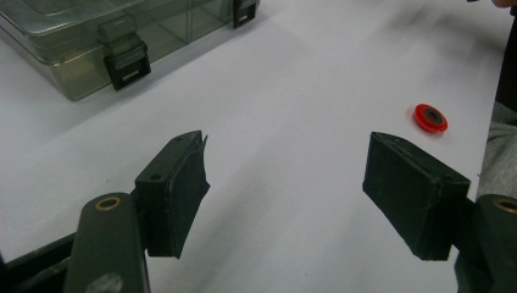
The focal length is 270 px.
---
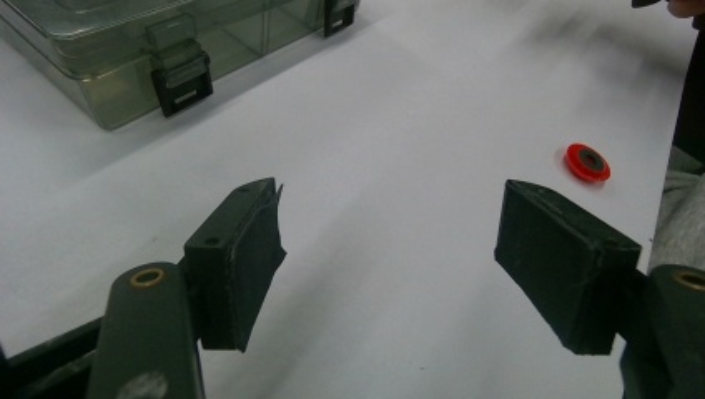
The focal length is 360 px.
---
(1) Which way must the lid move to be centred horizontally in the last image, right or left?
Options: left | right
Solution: right
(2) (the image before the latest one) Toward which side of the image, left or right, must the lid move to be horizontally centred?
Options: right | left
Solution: right
